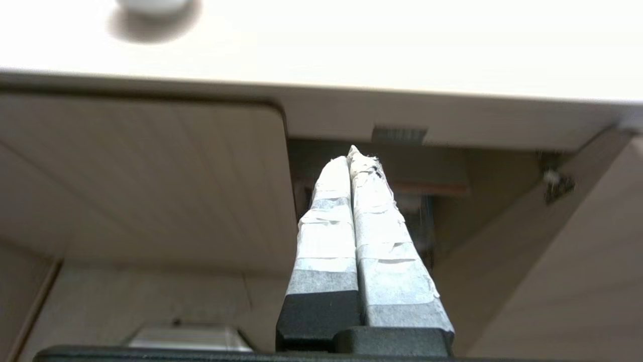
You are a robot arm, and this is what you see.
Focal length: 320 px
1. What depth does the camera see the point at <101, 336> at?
40.3 inches.
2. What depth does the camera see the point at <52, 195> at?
23.5 inches.
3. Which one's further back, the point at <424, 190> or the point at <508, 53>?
The point at <424, 190>.
